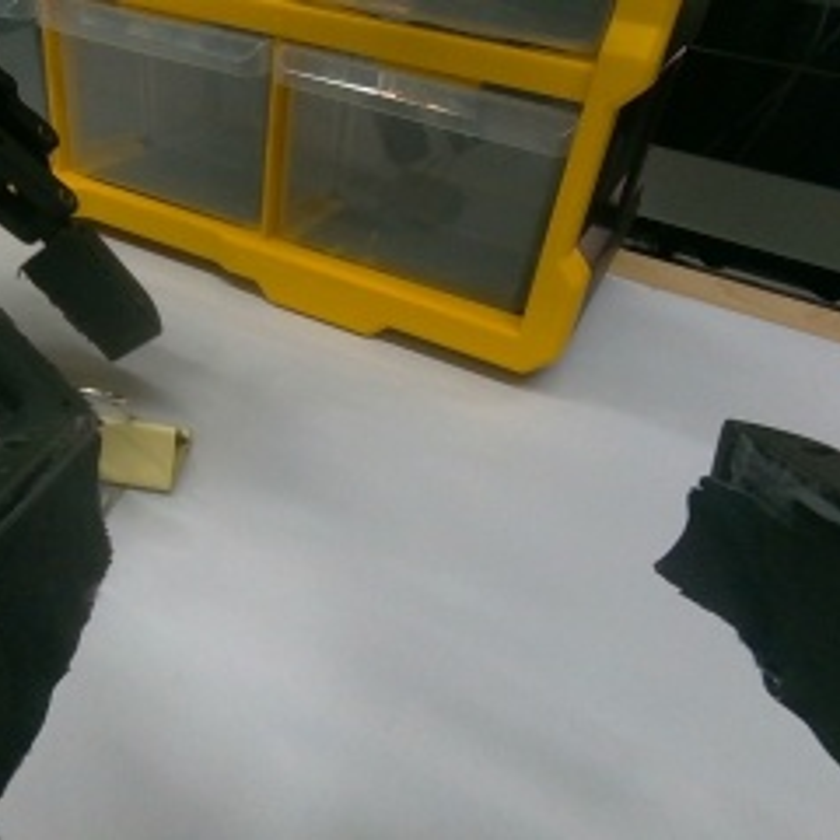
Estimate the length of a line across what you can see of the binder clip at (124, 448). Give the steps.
True span ≈ 2.3 cm
Endpoints: (110, 486), (136, 417)
Span in the image = √((136 - 110)² + (486 - 417)²) = 74 px
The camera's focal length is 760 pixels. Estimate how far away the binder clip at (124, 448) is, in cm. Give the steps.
Distance from the camera = focal length · true span / span in the image = 760 · 2.3 / 74 = 23.6 cm
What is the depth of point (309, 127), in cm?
30.3
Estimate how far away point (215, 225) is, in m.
0.34
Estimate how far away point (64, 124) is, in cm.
36.3
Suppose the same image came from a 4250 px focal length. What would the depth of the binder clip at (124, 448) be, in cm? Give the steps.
Distance from the camera = focal length · true span / span in the image = 4250 · 2.3 / 74 = 132.1 cm
